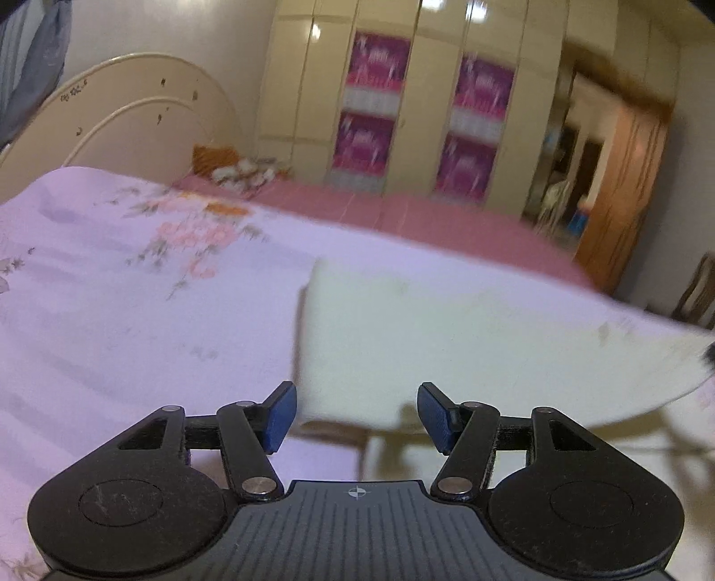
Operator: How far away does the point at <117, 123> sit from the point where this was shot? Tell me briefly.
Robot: Looking through the camera, the point at <117, 123> is about 76.7 cm away.
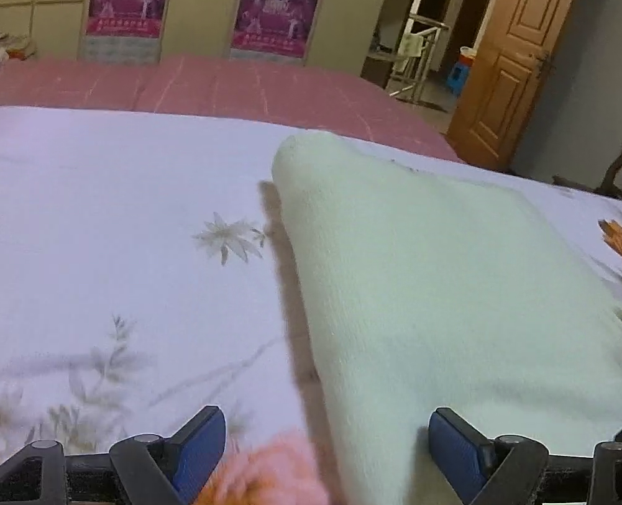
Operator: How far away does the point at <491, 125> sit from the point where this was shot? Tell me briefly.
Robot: Looking through the camera, the point at <491, 125> is about 282.1 cm away.
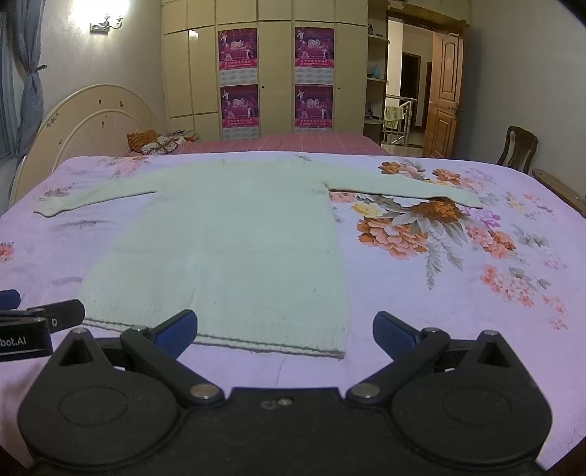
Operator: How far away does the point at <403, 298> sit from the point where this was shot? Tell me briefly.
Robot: Looking through the camera, the point at <403, 298> is about 30.8 cm away.
